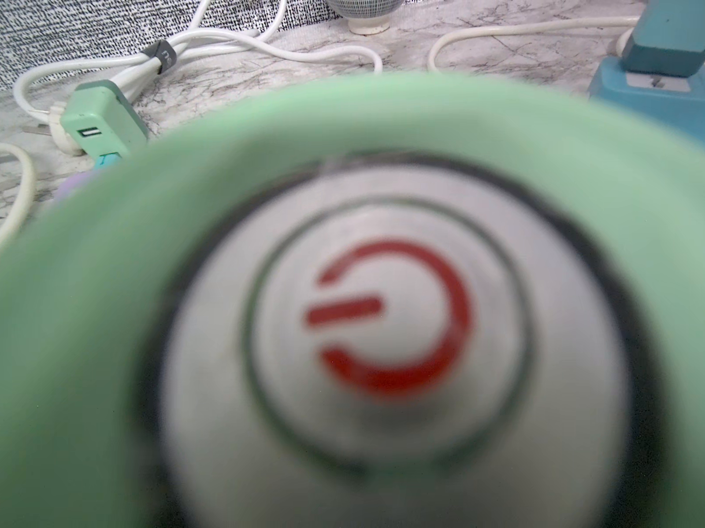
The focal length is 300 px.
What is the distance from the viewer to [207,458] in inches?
3.07

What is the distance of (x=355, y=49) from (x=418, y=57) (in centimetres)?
6.1

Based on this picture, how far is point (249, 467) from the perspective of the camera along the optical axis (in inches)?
4.33

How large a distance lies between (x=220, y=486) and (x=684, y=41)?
1.000 feet

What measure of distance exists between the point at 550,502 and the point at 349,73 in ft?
0.99

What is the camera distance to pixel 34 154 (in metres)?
0.24

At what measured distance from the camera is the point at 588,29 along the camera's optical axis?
10.75 inches

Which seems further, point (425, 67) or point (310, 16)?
point (310, 16)

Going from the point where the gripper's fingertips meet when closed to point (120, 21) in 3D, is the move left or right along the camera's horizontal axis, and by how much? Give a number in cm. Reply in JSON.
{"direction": "left", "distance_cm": 26.4}

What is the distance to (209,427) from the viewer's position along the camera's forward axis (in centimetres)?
12.3

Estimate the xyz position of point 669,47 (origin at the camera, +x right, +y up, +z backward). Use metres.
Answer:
(0.191, 0.122, -0.166)

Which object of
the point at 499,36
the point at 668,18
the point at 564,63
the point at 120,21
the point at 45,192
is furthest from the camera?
the point at 120,21

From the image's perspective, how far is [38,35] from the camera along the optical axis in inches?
13.42

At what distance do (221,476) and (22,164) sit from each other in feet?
0.85

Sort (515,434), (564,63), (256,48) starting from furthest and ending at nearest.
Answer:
(256,48) → (564,63) → (515,434)

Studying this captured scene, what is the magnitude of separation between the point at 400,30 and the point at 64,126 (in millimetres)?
296

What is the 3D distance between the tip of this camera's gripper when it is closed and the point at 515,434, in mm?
54

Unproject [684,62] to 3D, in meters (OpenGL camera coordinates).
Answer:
(0.201, 0.115, -0.166)

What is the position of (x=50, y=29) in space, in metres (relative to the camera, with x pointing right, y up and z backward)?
(-0.316, 0.232, -0.341)

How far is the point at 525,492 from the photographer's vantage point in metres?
0.09

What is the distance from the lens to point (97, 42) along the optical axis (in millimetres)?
356

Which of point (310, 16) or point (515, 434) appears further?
point (310, 16)

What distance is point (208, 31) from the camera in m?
0.31

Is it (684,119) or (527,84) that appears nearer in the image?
(684,119)

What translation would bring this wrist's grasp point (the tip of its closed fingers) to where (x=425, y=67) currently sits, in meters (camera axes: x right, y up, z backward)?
(0.060, 0.216, -0.169)
